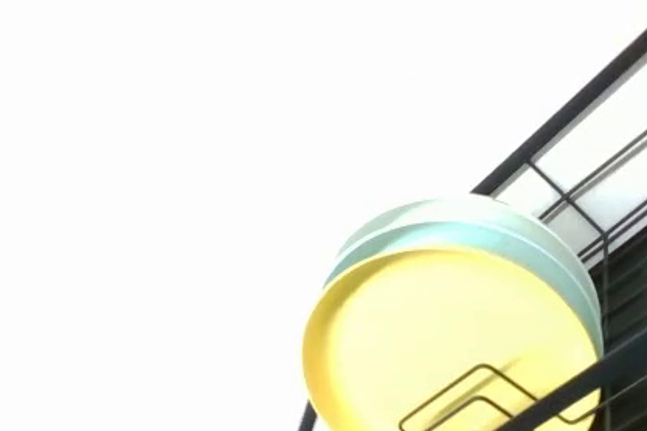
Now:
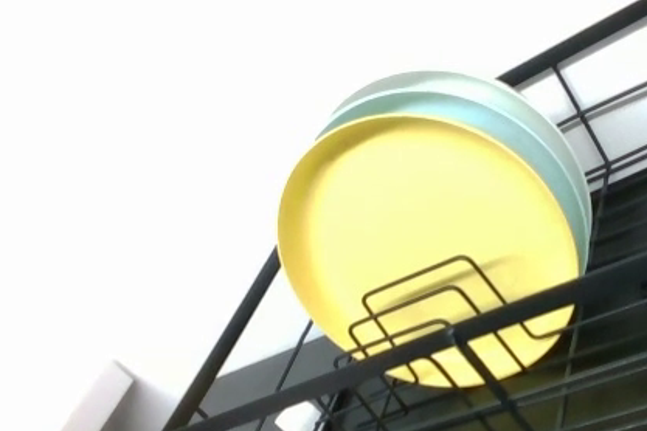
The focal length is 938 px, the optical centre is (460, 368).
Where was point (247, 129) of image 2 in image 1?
[261, 289]
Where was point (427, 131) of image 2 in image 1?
[418, 260]
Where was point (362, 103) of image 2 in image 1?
[354, 249]
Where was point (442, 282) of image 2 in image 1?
[468, 394]
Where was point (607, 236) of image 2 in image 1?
[618, 305]
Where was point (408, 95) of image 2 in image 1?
[393, 231]
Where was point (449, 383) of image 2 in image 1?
out of view
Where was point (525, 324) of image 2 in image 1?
[558, 414]
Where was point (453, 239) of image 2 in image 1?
[468, 348]
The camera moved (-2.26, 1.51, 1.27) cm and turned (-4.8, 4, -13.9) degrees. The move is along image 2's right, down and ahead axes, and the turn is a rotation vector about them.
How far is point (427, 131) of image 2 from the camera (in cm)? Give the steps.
In image 1: (418, 260)
Lens distortion: small
Corrected for the turn = (418, 260) rotated by (4.8, -4, 13.9) degrees = (389, 164)
Disparity in x = 389 - 427 = -38 px
Pixels from centre = 389 - 460 = -71 px
Depth = (focal length * move right - pixels from centre * move ahead) / disparity = (938 * (-2.26) - (-71) * 1.27) / (-38) = (-2119.88 - (-90.17)) / (-38) = -2029.71 / (-38) = 53.4 cm
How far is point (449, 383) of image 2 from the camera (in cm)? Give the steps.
In image 1: out of view, so can't triangulate
Depth ~ 61.3 cm
